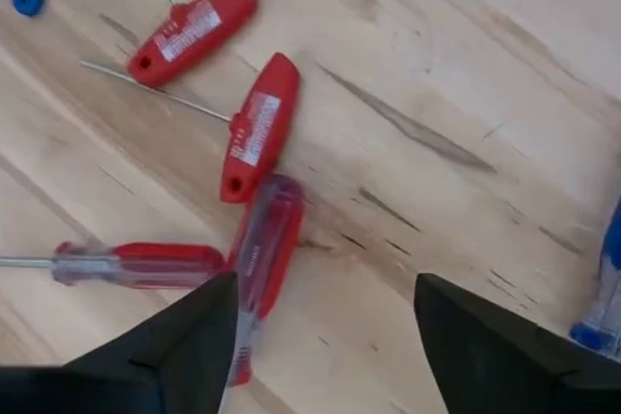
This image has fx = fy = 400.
> If you rotated this photo by 180 degrees, would the red T-handle key at pixel x=206, y=20 be the higher of the two, compared with the red screwdriver at pixel x=140, y=264?
No
> Which has less clearance from the photo's bottom edge, the red T-handle key at pixel x=206, y=20 or the red screwdriver at pixel x=140, y=264?
The red screwdriver
> To get the red screwdriver at pixel x=140, y=264 more centred, should the arm rotate the camera a bit left?
Yes
> Would the red T-handle key at pixel x=206, y=20 be right of centre in a horizontally flipped copy of this image?
Yes
> Would taping a card over the right half of the image leave the red T-handle key at pixel x=206, y=20 mostly uncovered?
Yes
